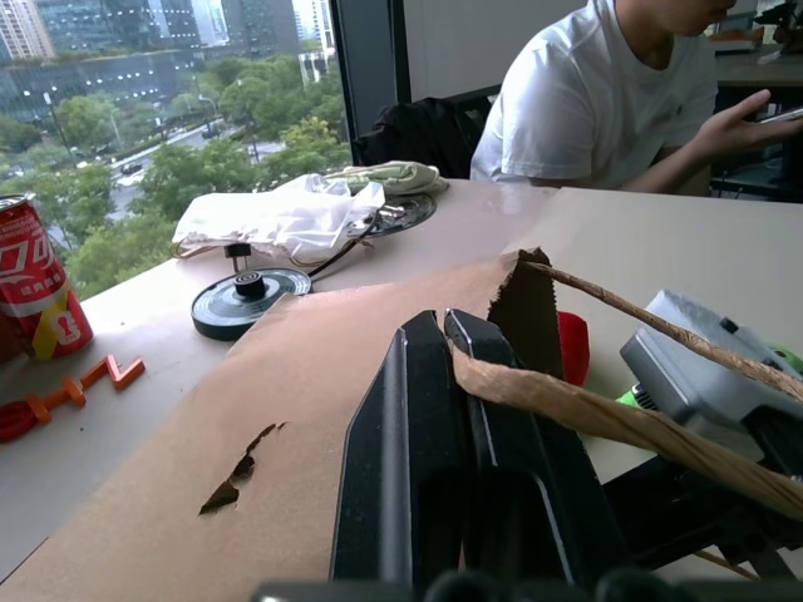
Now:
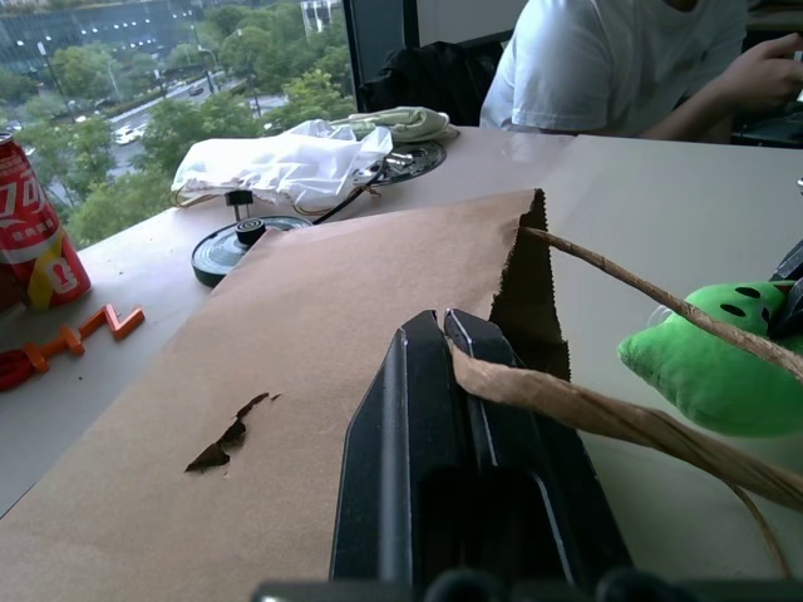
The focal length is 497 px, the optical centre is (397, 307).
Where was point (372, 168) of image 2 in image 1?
[365, 221]
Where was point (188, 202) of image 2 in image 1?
[188, 253]
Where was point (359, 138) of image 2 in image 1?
[353, 192]
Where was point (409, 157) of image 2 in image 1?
[401, 209]
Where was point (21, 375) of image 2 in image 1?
[24, 426]
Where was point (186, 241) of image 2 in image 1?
[186, 292]
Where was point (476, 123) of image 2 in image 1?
[465, 175]
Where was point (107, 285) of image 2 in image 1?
[109, 335]
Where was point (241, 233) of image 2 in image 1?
[239, 286]
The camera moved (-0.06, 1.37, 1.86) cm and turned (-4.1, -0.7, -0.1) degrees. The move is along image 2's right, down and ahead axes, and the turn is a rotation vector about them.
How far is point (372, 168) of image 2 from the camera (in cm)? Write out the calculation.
Same point in image 1: (365, 221)
Lens distortion: small
Without the rotation = (365, 221) rotated by (4.1, 0.7, 0.1) degrees = (371, 184)
Shift in y = 184 - 168 = 16 px
Pixels from centre = 184 - 307 = -123 px
Depth = (focal length × move down - pixels from centre × move ahead) / shift = (497 × 1.37 - (-123) × 1.86) / 16 = (680.89 - (-228.78)) / 16 = 909.67 / 16 = 56.9 cm
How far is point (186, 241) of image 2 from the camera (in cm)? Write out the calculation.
Same point in image 1: (186, 292)
Lens distortion: small
Without the rotation = (186, 292) rotated by (4.1, 0.7, 0.1) degrees = (192, 256)
Shift in y = 256 - 241 = 15 px
Pixels from centre = 256 - 307 = -51 px
Depth = (focal length × move down - pixels from centre × move ahead) / shift = (497 × 1.37 - (-51) × 1.86) / 15 = (680.89 - (-94.86)) / 15 = 775.75 / 15 = 51.7 cm
